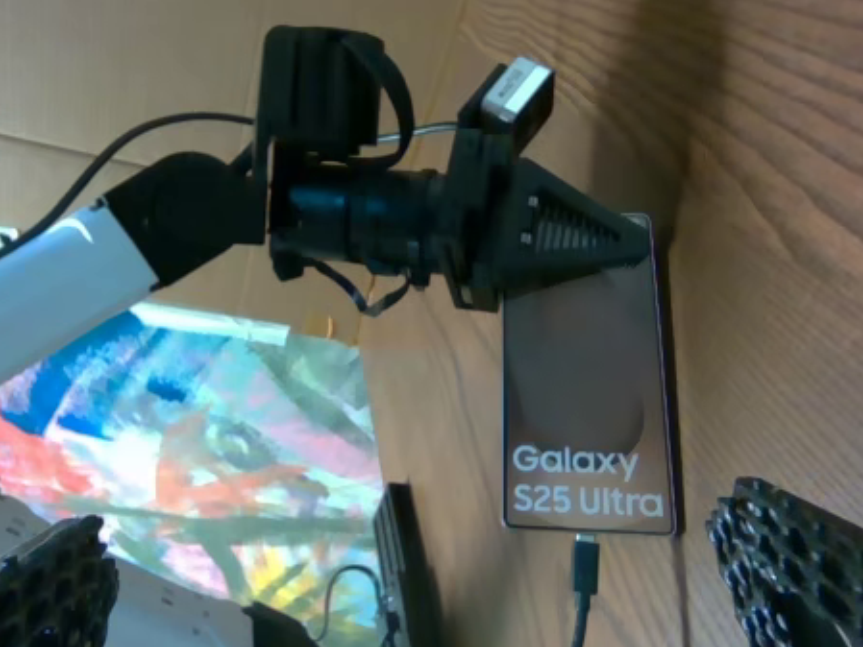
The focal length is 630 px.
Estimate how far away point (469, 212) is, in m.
0.303
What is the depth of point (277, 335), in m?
0.964
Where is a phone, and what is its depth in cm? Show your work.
Position in the image: (592, 469)
Edges: (588, 278), (591, 531)
Apparent size = sqrt((591 - 588)^2 + (531 - 278)^2) = 253 px
Physical size ≈ 12.3 cm
Distance = focal length * physical size / apparent size = 630 * 12.3 / 253 = 30.6 cm
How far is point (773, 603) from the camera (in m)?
0.072
